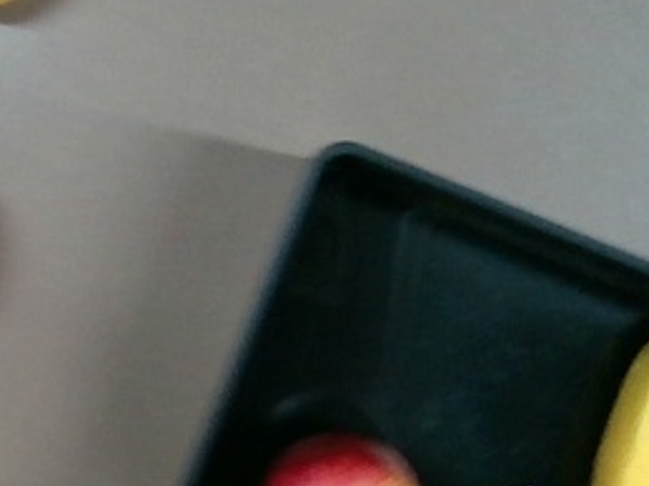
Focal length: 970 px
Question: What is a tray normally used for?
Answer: It is used for holding or carrying things together.

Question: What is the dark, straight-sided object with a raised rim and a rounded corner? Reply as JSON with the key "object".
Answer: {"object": "tray"}

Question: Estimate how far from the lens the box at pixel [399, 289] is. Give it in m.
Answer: Roughly 0.452 metres.

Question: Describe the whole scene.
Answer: A dark tray with a raised rim sits on a plain grey surface. Inside it, partly cut off by the photo's edges, are a rounded red object that looks like an apple and a smooth yellow object. A bit of something yellow also shows at the top left corner, and the picture is slightly blurry.

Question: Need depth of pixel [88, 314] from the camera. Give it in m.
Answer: Roughly 0.445 metres.

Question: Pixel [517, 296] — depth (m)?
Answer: Roughly 0.456 metres.

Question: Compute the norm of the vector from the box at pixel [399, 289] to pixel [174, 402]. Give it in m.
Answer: Roughly 0.118 metres.

